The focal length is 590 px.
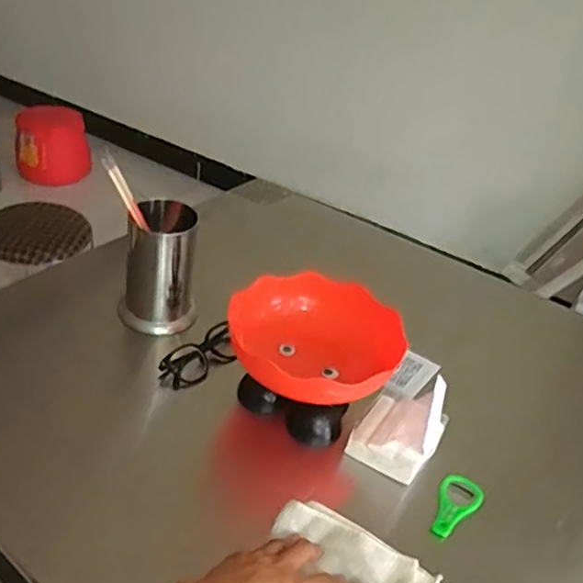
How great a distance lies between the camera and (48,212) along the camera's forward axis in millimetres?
1602

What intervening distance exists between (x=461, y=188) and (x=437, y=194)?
9.4cm

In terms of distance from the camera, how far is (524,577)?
31.93 inches

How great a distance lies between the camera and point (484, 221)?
7.635ft

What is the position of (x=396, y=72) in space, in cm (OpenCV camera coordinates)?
(37.1, -80.1, 237.6)

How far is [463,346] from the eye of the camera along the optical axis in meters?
0.95

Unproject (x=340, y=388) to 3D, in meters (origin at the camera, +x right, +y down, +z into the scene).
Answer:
(0.054, 0.115, 0.694)

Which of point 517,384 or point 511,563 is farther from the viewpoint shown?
point 517,384

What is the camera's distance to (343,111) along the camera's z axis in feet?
8.36

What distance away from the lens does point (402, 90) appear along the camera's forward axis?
94.37 inches

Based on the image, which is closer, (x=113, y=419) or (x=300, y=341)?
(x=300, y=341)

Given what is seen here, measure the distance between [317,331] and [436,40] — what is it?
5.862 ft

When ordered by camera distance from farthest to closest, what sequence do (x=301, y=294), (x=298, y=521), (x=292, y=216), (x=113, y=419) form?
(x=292, y=216)
(x=113, y=419)
(x=301, y=294)
(x=298, y=521)

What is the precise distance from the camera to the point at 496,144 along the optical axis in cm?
226.1

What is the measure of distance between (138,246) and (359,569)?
520 mm

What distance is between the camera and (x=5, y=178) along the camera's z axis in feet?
7.87

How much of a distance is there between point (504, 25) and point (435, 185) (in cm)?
57.1

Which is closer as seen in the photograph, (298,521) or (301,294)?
(298,521)

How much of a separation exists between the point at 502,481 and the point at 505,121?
162.6 cm

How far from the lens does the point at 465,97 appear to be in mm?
2286

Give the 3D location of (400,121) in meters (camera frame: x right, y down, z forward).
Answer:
(0.407, -0.647, 2.462)

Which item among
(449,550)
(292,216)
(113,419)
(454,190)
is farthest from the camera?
(454,190)

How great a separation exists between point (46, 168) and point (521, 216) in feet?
6.23
